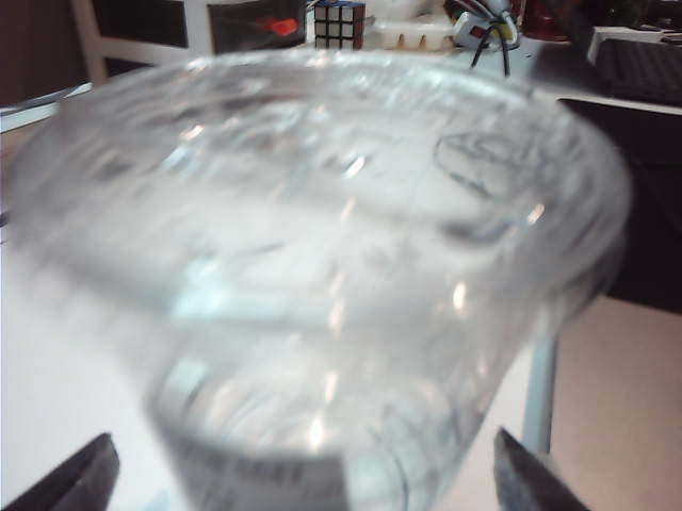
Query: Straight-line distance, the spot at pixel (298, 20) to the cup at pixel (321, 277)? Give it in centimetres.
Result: 29.4 centimetres
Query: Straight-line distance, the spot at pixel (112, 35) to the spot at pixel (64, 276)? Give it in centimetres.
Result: 26.7 centimetres
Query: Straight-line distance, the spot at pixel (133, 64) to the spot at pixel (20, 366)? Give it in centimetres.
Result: 31.3 centimetres
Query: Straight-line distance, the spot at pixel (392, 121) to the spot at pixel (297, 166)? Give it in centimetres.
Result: 13.4 centimetres
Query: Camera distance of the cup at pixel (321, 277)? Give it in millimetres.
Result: 253 millimetres
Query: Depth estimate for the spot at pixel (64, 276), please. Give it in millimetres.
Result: 246 millimetres
